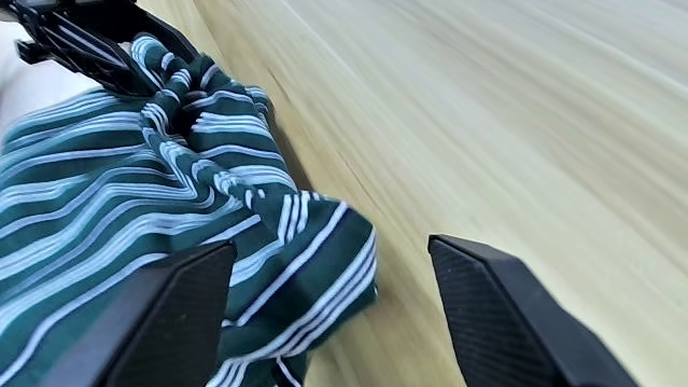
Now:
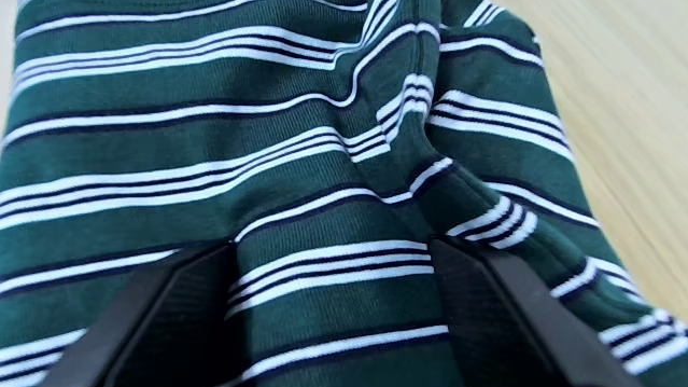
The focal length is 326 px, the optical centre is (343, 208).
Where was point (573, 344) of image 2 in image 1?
on the gripper
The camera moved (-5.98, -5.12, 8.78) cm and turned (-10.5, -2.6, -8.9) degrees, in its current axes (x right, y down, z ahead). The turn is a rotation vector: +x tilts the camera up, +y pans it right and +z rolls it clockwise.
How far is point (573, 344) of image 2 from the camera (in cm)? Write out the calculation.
In image 1: it moves with the camera, so can't triangulate
Estimated depth ≈ 5.4 cm
